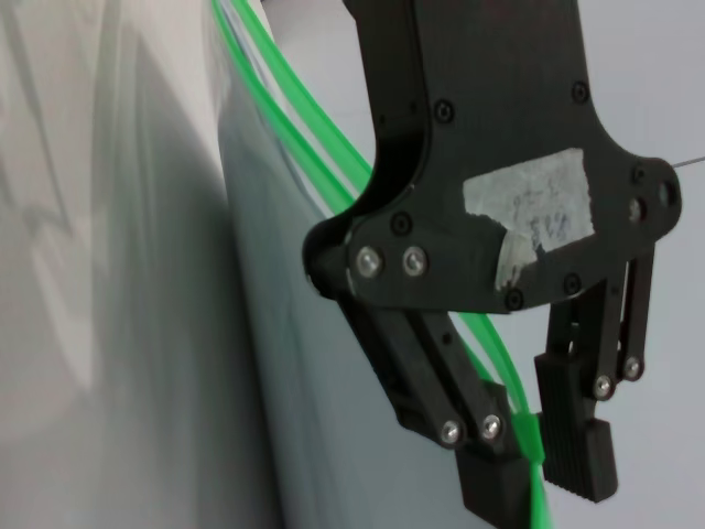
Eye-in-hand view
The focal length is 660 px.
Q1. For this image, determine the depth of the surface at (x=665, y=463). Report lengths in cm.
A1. approx. 41 centimeters

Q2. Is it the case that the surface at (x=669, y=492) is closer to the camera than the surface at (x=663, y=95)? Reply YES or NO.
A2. YES

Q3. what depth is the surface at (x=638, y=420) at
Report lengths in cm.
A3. approx. 42 centimeters

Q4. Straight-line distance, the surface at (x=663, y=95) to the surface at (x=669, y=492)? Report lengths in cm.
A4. approx. 28 centimeters

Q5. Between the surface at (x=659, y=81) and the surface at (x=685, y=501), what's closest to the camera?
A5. the surface at (x=685, y=501)

